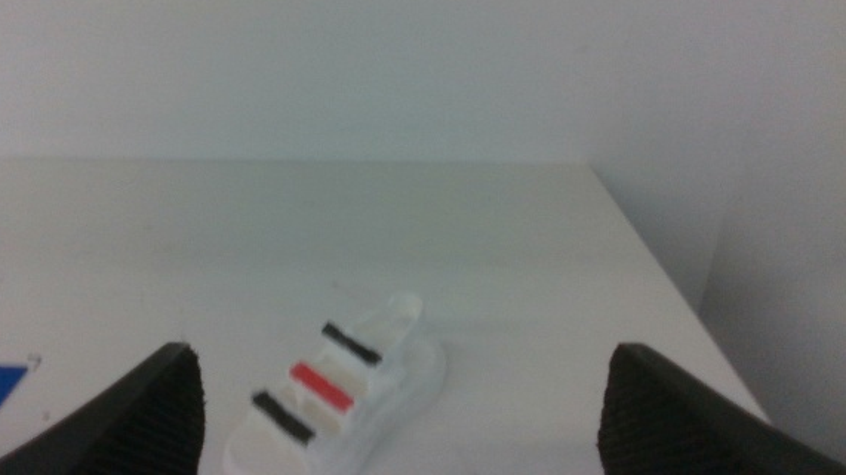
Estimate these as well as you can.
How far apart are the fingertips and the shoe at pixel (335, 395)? The shoe at pixel (335, 395) is 8.0 in away.
